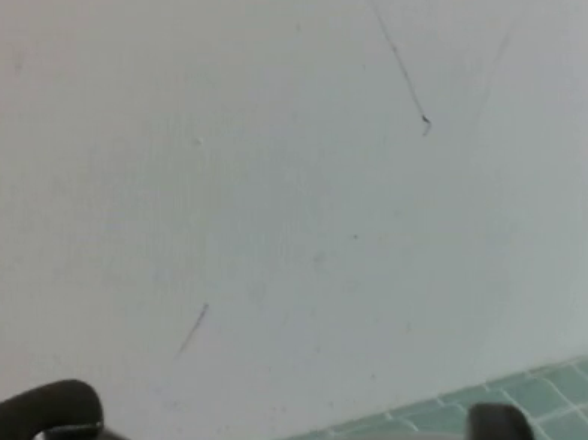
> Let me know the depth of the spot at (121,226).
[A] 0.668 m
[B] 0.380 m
B
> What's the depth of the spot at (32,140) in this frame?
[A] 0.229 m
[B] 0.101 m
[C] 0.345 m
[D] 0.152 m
C
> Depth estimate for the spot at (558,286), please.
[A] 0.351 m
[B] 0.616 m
B
